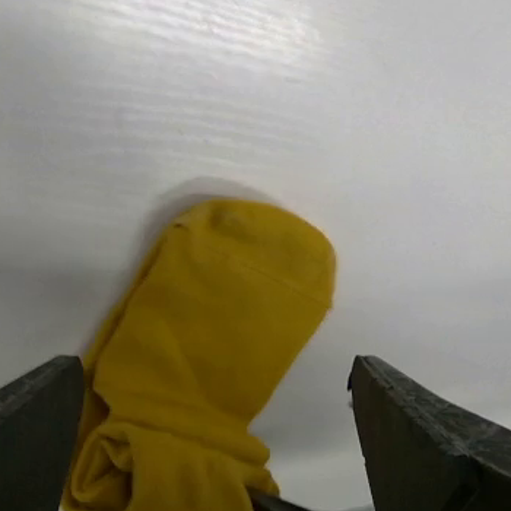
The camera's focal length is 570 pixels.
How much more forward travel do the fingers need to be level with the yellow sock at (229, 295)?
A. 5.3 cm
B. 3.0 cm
A
